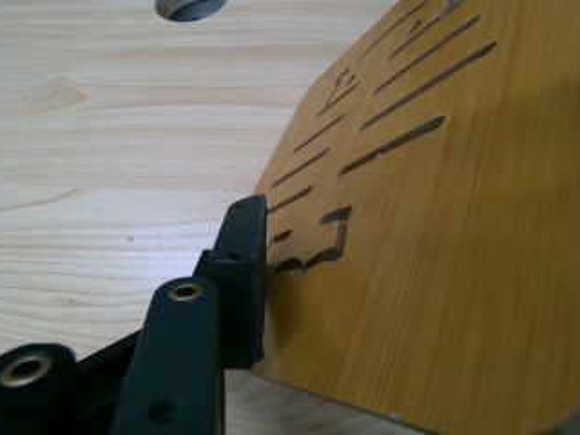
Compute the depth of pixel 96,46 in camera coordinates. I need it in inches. 9.5 in
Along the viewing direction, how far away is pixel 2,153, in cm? 20.6 cm
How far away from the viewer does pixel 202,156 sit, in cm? 19.2 cm
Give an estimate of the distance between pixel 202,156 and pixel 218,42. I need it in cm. 8.5 cm
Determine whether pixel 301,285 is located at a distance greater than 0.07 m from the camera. yes
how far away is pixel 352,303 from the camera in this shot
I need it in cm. 7.3 cm
